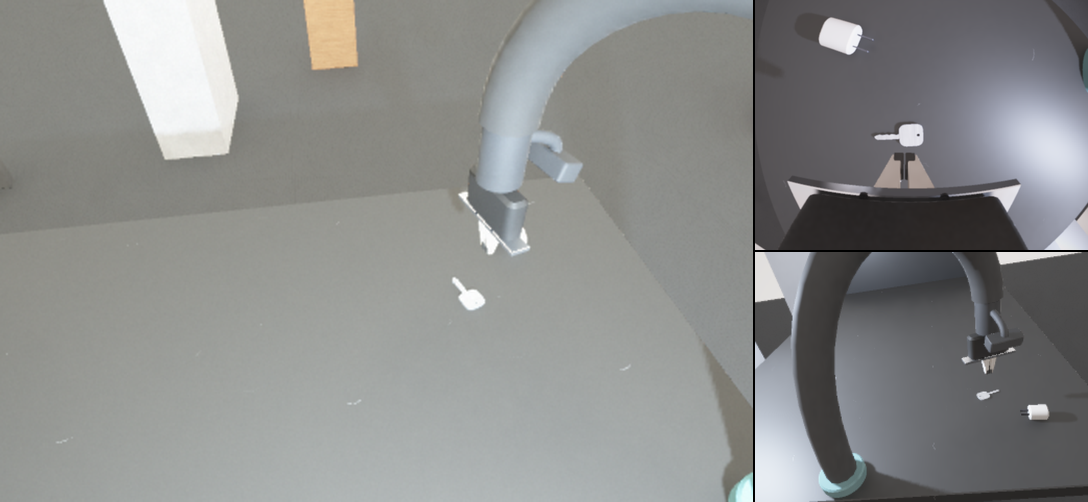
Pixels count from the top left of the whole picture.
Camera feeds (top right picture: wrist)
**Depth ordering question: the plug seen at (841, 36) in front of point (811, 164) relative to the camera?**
Yes

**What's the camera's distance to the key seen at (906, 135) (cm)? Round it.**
19 cm

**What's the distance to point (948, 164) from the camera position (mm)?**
215 mm

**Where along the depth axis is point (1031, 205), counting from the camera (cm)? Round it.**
28 cm

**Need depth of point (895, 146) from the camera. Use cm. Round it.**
20 cm

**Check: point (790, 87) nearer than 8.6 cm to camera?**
No

